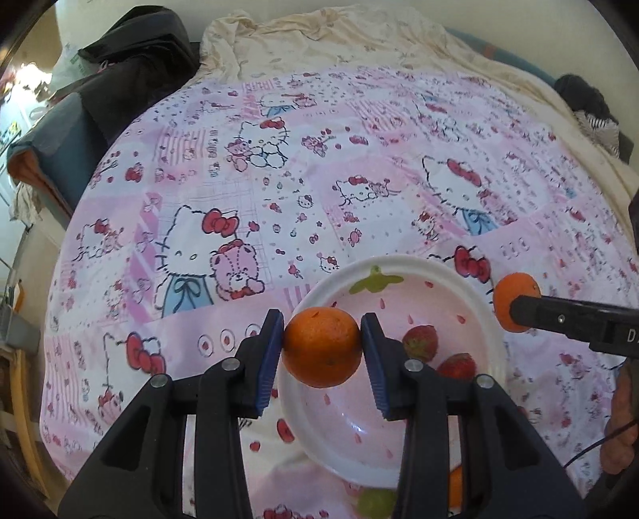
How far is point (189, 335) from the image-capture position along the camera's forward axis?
0.18 meters

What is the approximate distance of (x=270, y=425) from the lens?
15.3cm

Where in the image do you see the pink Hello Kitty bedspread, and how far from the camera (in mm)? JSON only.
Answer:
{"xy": [280, 180], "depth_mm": 283}

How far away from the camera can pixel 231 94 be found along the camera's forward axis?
1.513 feet

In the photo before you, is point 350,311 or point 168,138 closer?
point 350,311

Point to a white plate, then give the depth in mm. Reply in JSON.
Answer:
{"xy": [485, 315], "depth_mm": 188}

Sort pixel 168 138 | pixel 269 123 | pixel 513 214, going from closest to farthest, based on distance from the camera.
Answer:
1. pixel 513 214
2. pixel 168 138
3. pixel 269 123

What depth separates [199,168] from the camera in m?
0.28

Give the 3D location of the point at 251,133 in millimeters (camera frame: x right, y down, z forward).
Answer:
(-107, -189, 336)

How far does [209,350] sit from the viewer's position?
0.18m

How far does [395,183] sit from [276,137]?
0.610 feet

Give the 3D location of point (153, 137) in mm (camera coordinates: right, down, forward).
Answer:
(-255, -180, 278)

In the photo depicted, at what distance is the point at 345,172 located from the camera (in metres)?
0.30

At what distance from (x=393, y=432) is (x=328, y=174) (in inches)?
11.17

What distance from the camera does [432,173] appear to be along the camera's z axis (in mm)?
293

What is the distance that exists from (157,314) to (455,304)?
0.27 m

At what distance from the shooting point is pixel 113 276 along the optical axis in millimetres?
181

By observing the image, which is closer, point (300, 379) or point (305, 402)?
point (300, 379)

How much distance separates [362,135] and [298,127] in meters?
0.10
